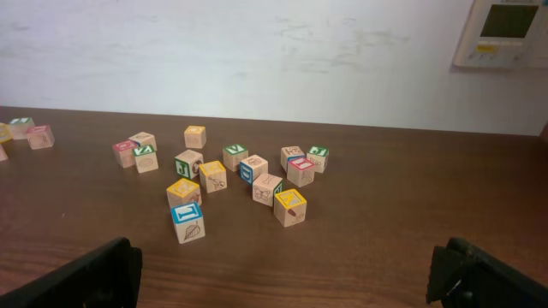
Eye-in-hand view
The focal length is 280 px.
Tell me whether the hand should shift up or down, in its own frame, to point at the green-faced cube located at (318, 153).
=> down
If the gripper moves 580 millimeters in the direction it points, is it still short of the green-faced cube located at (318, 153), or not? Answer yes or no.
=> no
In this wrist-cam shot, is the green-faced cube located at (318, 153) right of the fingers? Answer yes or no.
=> yes
